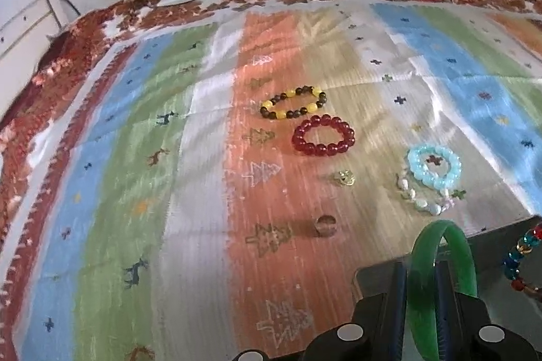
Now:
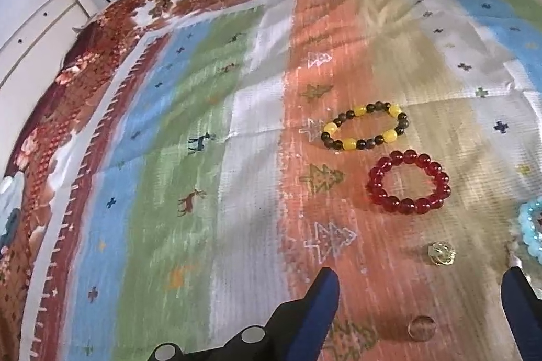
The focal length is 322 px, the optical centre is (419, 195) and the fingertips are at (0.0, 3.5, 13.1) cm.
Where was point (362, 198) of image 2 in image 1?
[288, 147]
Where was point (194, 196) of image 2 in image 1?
[160, 153]
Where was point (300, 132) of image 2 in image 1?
[244, 109]
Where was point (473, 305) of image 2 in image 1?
[367, 211]
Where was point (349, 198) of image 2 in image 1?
[278, 147]
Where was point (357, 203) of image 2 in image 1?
[284, 151]
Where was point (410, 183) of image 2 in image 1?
[325, 137]
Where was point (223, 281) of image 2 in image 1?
[178, 204]
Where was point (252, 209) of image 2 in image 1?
[205, 157]
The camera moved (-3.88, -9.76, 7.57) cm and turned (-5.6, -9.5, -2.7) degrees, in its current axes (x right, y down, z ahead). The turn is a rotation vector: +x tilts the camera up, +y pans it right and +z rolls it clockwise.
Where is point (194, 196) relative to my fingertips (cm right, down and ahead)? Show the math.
In image 1: (160, 153)
Lens distortion: too large to triangulate
Depth by eye ~ 26.3 cm
Right of the camera ~ -22.4 cm
Down from the camera ~ 0.1 cm
From the fingertips = (right, down, depth) - fingertips = (-22.4, 0.1, 26.3) - (0.0, 3.5, 13.1) = (-22.4, -3.4, 13.2) cm
Would the fingertips close on that exact spot? no
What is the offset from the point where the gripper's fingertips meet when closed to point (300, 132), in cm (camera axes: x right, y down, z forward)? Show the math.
In image 1: (244, 109)
Lens distortion: too large to triangulate
Depth by eye ~ 32.2 cm
Right of the camera ~ -12.7 cm
Down from the camera ~ -6.6 cm
From the fingertips = (right, down, depth) - fingertips = (-12.7, -6.6, 32.2) - (0.0, 3.5, 13.1) = (-12.7, -10.1, 19.1) cm
Would the fingertips close on that exact spot? no
